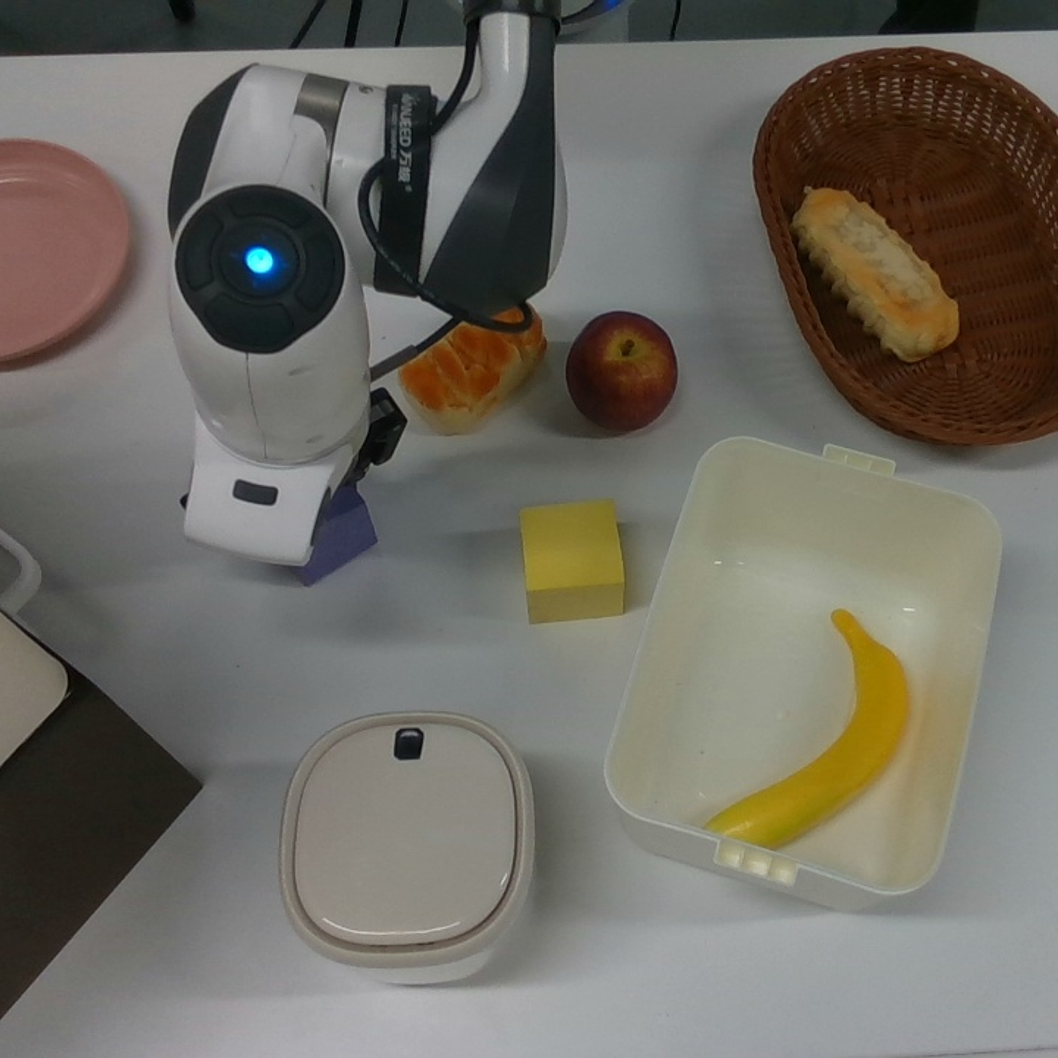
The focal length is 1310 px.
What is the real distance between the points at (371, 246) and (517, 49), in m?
0.117
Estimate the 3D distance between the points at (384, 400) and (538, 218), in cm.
22.5
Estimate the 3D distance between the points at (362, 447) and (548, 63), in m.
0.307
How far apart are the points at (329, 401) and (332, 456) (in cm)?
6.9
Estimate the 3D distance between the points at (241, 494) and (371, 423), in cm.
15.0
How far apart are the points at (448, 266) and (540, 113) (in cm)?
8.5
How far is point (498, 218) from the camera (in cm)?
61.2
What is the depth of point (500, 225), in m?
0.612
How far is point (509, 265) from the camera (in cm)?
62.2
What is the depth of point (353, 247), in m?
0.618
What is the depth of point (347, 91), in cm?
61.3
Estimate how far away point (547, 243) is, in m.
0.633
